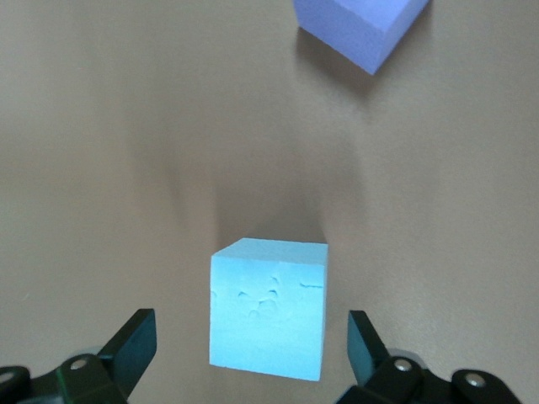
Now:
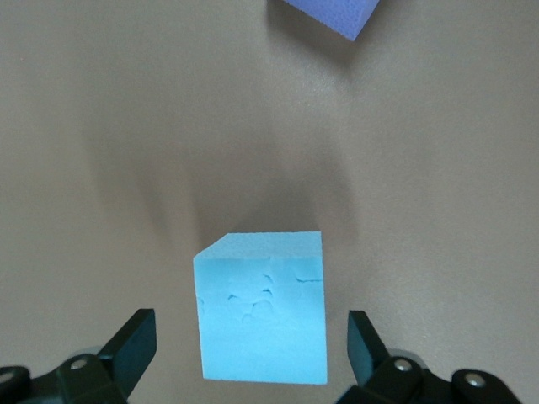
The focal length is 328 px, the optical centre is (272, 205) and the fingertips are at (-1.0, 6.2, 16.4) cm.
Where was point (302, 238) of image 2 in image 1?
[310, 248]
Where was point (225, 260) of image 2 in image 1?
[239, 261]
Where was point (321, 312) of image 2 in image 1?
[319, 315]
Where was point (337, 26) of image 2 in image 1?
[358, 61]
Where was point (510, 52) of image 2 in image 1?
[516, 96]
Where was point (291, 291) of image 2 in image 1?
[295, 294]
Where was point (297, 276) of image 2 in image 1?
[301, 281]
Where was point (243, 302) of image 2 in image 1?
[251, 300]
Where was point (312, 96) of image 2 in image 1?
[331, 121]
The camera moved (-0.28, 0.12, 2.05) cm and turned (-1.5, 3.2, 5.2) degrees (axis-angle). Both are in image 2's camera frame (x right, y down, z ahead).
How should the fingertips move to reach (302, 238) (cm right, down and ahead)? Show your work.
Same point in image 1: (310, 248)
Lens distortion: small
Corrected for the turn = (310, 248) rotated by (1.5, -3.2, -5.2) degrees = (295, 236)
Disparity in x = 295 - 302 = -7 px, too small to triangulate
Depth by eye: about 18.4 cm
Right of the camera = (x - centre x) * depth / focal length = (302 - 272) * 18.4 / 328 = 1.7 cm
Down from the camera = (y - centre y) * depth / focal length = (238 - 205) * 18.4 / 328 = 1.9 cm
Offset = (right, down, depth) - fingertips = (1.7, 1.9, 18.4) - (-1.0, 6.2, 16.4) = (2.7, -4.3, 2.0) cm
If I closed now, would that point be between the fingertips? no
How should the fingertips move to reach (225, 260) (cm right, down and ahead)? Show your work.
Same point in image 1: (239, 261)
Lens distortion: small
Corrected for the turn = (239, 261) rotated by (1.5, -3.2, -5.2) degrees = (225, 256)
Disparity in y = 256 - 260 = -4 px, too small to triangulate
Depth by eye: about 14.9 cm
Right of the camera = (x - centre x) * depth / focal length = (225 - 272) * 14.9 / 328 = -2.1 cm
Down from the camera = (y - centre y) * depth / focal length = (260 - 205) * 14.9 / 328 = 2.5 cm
Offset = (right, down, depth) - fingertips = (-2.1, 2.5, 14.9) - (-1.0, 6.2, 16.4) = (-1.1, -3.7, -1.5) cm
If I closed now, would that point be between the fingertips? no
